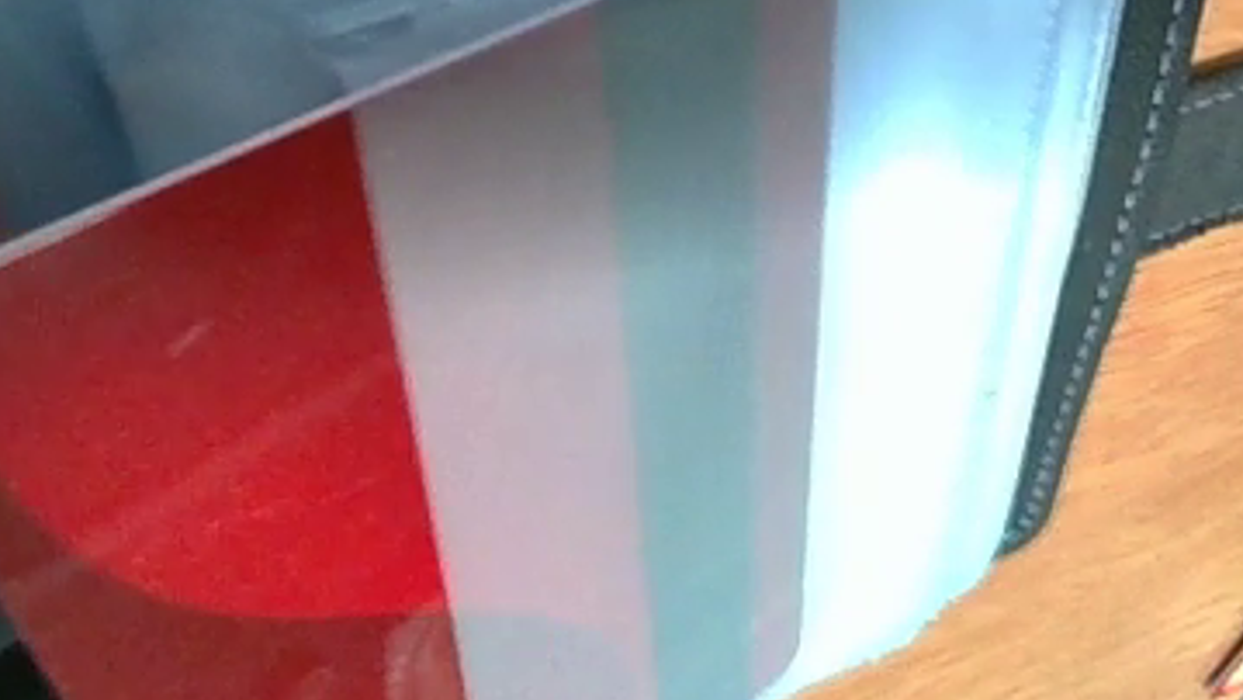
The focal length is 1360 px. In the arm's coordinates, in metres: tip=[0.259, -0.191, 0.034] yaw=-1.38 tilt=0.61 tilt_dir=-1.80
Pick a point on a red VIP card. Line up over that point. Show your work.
Red VIP card: at (296, 434)
Where the gripper would land: (720, 496)
Error right in the image ~ -0.027 m
Error up in the image ~ 0.028 m
Image right, in the arm's axes = (cos(yaw), sin(yaw)) = (cos(-1.38), sin(-1.38)) = (0.190, -0.982)
Image up, in the arm's axes = (-sin(yaw), cos(yaw)) = (0.982, 0.190)
Move = error right * image right + error up * image up = -0.027 * (0.190, -0.982) + 0.028 * (0.982, 0.190) = (0.022, 0.032) m
Target = tip + move = (0.259, -0.191) + (0.022, 0.032) = (0.281, -0.159) m
Length of the move = sqrt(0.022**2 + 0.032**2) = 0.039 m
Already lined up (within 0.02 m)? 0.039 >= 0.02, so no
